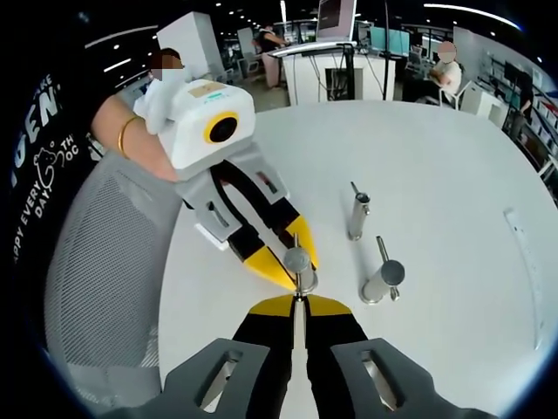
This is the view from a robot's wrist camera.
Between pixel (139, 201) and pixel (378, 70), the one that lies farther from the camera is pixel (378, 70).
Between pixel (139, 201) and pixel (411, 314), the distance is 38.3 centimeters.
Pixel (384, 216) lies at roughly 20.8 centimeters from the camera.
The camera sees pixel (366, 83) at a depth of 147.4 centimeters.
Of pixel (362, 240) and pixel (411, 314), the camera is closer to pixel (411, 314).
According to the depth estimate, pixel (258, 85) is 352.1 centimeters from the camera.
